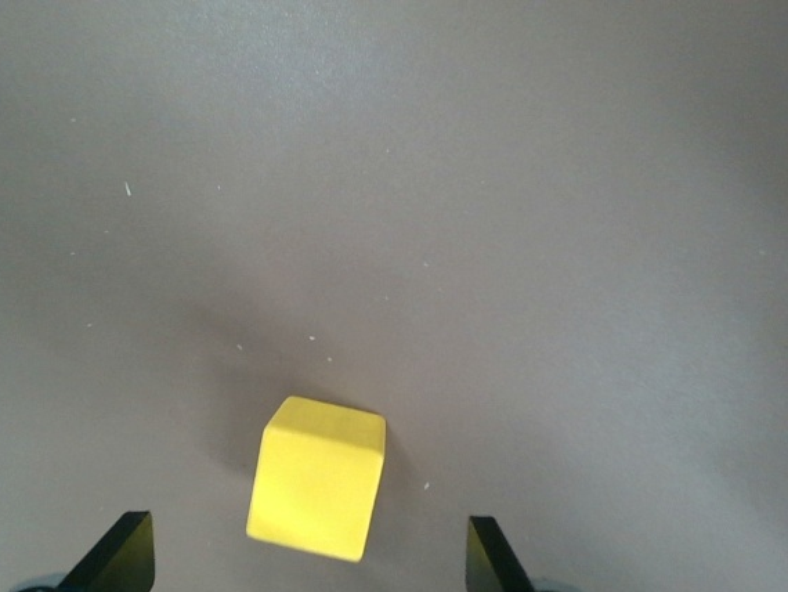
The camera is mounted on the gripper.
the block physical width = 47 millimeters
